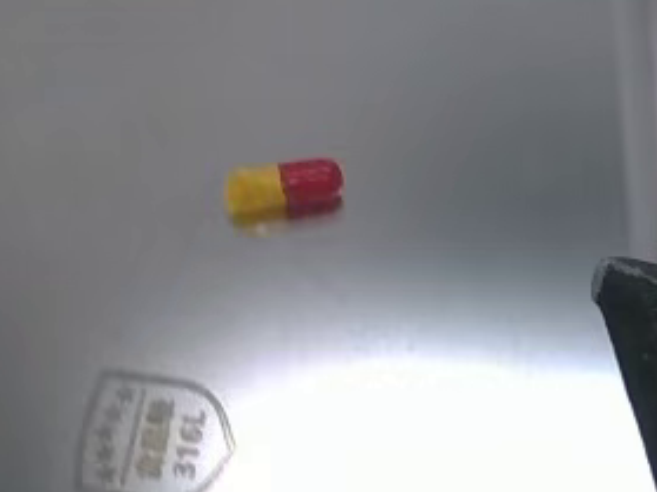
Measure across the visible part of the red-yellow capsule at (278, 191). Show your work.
Actual size: about 2.0 cm
Endpoints: (228, 198), (342, 183)
Apparent size = sqrt((342 - 228)^2 + (198 - 183)^2) = 115 px
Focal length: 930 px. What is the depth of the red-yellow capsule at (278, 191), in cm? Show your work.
Depth = focal length * actual size / apparent size = 930 * 2.0 / 115 = 16.2 cm
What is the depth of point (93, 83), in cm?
18.3
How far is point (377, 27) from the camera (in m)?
0.18
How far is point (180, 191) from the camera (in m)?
0.17
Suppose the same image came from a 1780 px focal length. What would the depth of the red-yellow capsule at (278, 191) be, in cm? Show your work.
Depth = focal length * actual size / apparent size = 1780 * 2.0 / 115 = 31.0 cm
